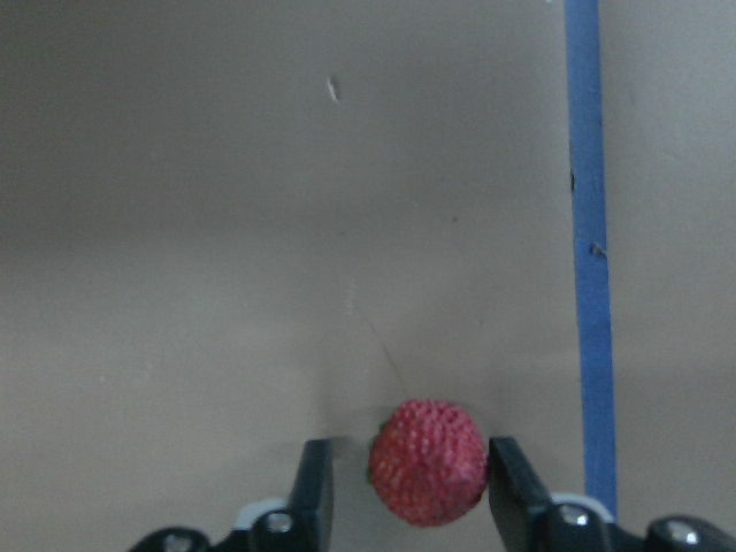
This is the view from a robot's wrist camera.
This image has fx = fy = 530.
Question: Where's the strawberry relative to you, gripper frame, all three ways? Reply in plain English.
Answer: Approximately 0.2 cm to the right, 1.6 cm up and 3.0 cm back.

